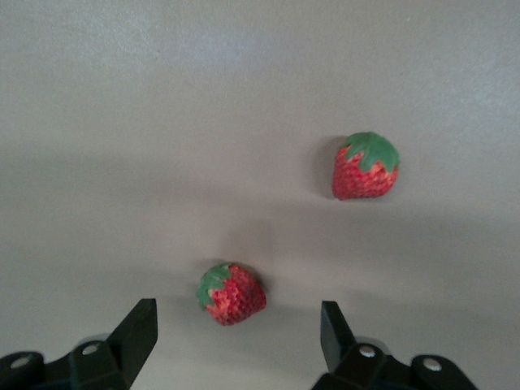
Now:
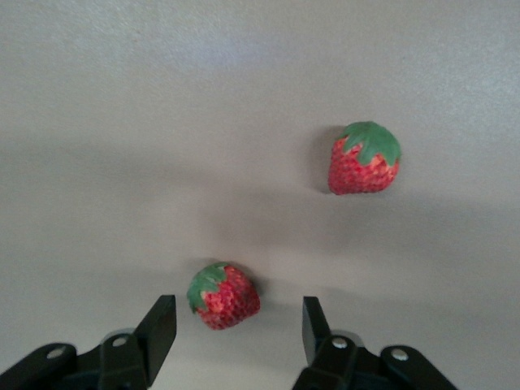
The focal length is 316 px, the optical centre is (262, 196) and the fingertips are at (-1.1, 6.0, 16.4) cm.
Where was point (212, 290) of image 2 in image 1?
[218, 288]
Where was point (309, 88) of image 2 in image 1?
[314, 101]
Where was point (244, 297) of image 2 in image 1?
[248, 292]
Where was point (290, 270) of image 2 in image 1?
[295, 270]
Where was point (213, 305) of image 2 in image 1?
[220, 302]
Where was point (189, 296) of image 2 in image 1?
[198, 295]
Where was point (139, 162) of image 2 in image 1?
[155, 169]
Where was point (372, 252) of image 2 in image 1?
[374, 254]
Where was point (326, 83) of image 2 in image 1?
[330, 96]
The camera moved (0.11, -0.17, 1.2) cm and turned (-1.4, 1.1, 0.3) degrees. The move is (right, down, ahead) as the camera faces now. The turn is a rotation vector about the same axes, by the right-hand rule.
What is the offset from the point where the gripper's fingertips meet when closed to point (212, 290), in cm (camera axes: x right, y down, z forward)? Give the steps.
In image 1: (218, 288)
Lens distortion: small
Without the rotation = (218, 288) rotated by (1.4, -1.1, -0.3) degrees = (213, 280)
Parallax in y = 280 - 290 = -10 px
Pixels from centre = 280 - 196 = 84 px
Depth = (focal length × move down - pixels from centre × move ahead) / parallax = (316 × (-0.17) - 84 × 1.2) / (-10) = (-53.72 - 100.8) / (-10) = -154.52 / (-10) = 15.5 cm
Right of the camera = (x - centre x) × depth / focal length = (212 - 262) × 15.5 / 316 = -2.5 cm
Down from the camera = (y - centre y) × depth / focal length = (290 - 196) × 15.5 / 316 = 4.6 cm
Offset = (right, down, depth) - fingertips = (-2.5, 4.6, 15.5) - (-1.1, 6.0, 16.4) = (-1.4, -1.4, -0.9) cm
Is that point where the fingertips would close? maybe
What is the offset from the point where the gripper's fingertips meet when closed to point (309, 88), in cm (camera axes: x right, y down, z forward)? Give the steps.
In image 1: (314, 101)
Lens distortion: small
Without the rotation = (314, 101) rotated by (1.4, -1.1, -0.3) degrees = (308, 93)
Parallax in y = 93 - 88 = 5 px, too small to triangulate
Depth ≈ 15.0 cm
Right of the camera = (x - centre x) × depth / focal length = (309 - 262) × 15.0 / 316 = 2.2 cm
Down from the camera = (y - centre y) × depth / focal length = (88 - 196) × 15.0 / 316 = -5.1 cm
Offset = (right, down, depth) - fingertips = (2.2, -5.1, 15.0) - (-1.1, 6.0, 16.4) = (3.3, -11.1, -1.4) cm
Is that point where the fingertips would close? no
